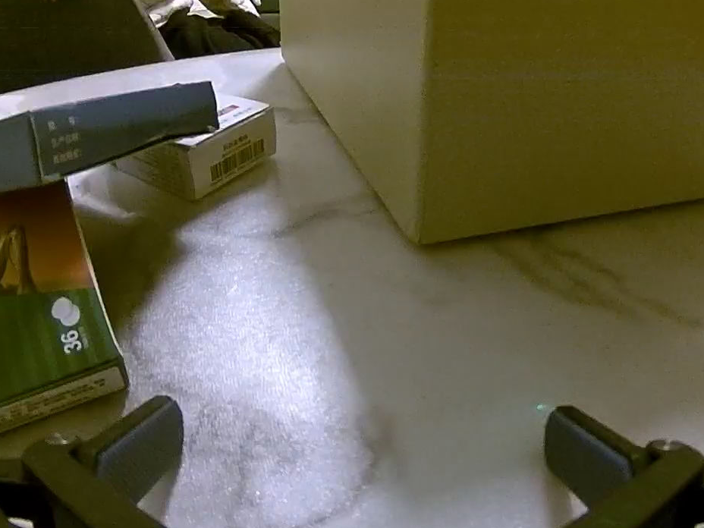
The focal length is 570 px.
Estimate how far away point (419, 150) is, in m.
0.195
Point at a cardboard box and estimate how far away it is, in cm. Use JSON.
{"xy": [497, 80], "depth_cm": 18.4}
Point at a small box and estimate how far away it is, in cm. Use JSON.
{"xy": [185, 166], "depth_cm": 24.2}
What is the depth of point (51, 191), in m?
0.172
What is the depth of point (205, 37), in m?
0.929
